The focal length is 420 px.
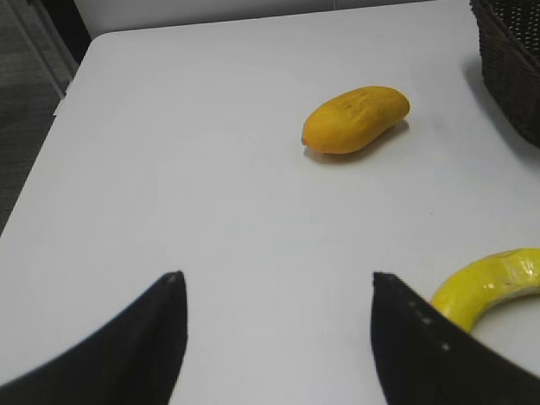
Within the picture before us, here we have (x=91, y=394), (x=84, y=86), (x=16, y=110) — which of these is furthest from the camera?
(x=16, y=110)

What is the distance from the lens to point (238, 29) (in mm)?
617

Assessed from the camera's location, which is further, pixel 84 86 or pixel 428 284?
pixel 84 86

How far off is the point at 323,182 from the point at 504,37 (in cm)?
21.7

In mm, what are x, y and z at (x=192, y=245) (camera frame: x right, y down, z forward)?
(-70, 39, 384)

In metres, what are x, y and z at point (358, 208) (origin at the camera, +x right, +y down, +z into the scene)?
(0.083, 0.006, 0.396)

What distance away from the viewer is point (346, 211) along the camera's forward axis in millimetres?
395

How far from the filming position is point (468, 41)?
1.850 ft

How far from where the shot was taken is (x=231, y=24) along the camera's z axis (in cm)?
62.5

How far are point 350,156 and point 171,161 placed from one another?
0.622 ft

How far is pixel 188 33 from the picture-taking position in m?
0.61

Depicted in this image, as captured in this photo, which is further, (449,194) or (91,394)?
(449,194)

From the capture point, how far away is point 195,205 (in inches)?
16.30

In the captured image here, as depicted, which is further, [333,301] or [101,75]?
[101,75]

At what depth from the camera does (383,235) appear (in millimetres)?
375

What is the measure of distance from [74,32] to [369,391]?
646 mm

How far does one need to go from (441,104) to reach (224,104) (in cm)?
25.3

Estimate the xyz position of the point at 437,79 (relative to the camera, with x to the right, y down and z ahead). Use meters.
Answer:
(0.204, -0.150, 0.516)

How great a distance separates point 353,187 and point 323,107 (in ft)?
0.28

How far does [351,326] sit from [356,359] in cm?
2.4

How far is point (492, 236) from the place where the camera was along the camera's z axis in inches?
14.42

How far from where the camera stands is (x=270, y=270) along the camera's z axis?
0.36 metres

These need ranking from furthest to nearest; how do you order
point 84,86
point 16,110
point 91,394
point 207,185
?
point 16,110 → point 84,86 → point 207,185 → point 91,394
